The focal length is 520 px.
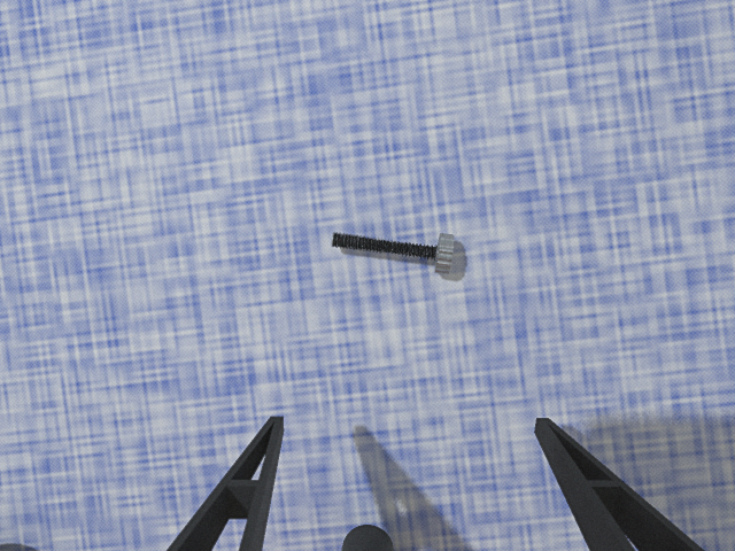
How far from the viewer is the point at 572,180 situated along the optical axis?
158 millimetres

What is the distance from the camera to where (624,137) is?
0.16 meters

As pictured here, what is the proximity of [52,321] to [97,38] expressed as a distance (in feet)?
0.30

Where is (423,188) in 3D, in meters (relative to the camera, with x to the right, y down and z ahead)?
(0.017, -0.027, 0.161)

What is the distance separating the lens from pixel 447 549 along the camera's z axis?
6.38 inches

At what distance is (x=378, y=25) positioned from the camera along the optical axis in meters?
0.16

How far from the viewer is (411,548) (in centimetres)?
16.3

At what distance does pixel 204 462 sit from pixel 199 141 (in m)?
0.10

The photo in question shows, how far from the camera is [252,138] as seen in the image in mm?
164

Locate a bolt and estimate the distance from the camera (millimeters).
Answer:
(401, 249), 154 millimeters

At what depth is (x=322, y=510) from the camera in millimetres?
165

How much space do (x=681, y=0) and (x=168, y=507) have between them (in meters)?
0.22

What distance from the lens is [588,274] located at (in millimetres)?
158

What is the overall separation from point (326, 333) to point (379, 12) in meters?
0.10

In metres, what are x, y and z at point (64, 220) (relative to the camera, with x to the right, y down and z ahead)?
(-0.098, -0.018, 0.169)
